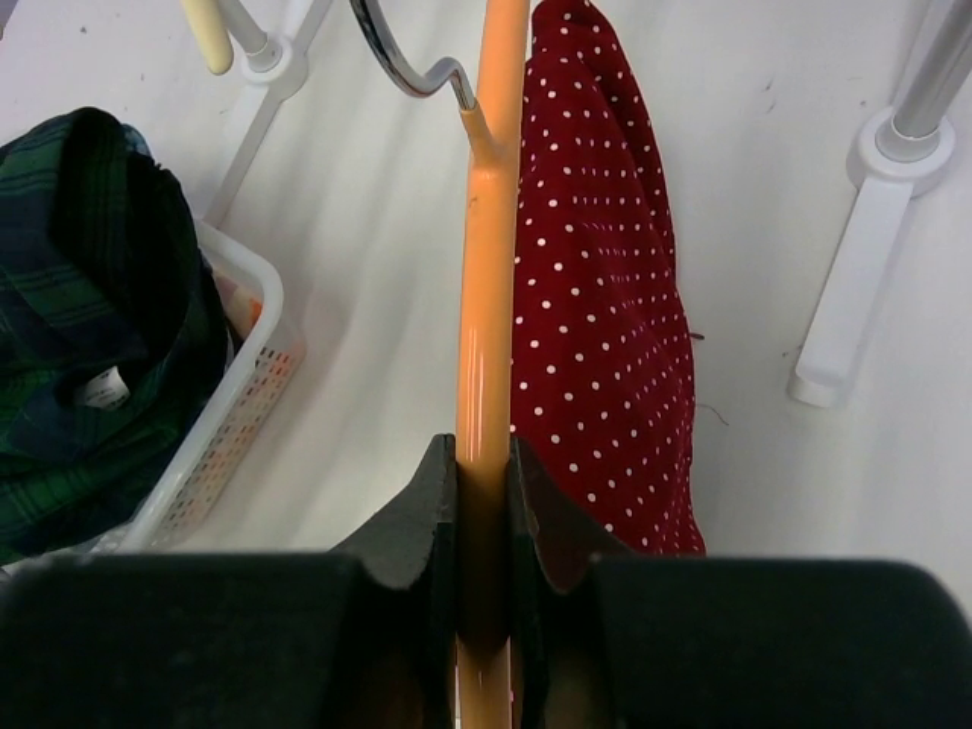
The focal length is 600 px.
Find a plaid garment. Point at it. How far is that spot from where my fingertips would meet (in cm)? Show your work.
Where the fingertips would meet: pixel (484, 448), depth ≈ 14.9 cm
Plaid garment: pixel (107, 281), depth ≈ 34.1 cm
Ahead = object depth - fingertip depth = 34.1 - 14.9 = 19.2 cm
Right of the fingertips ≈ -22.1 cm
Down from the fingertips ≈ -7.1 cm
Straight-line distance = √(ahead² + right² + down²) = √(19.2² + (-22.1)² + (-7.1)²) = 30.1 cm
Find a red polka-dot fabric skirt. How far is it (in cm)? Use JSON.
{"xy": [602, 342], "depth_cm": 23.9}
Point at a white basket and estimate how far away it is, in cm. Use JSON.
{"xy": [204, 463], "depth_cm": 41.4}
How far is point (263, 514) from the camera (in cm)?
47.0
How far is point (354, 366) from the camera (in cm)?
48.2
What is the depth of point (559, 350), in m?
0.23
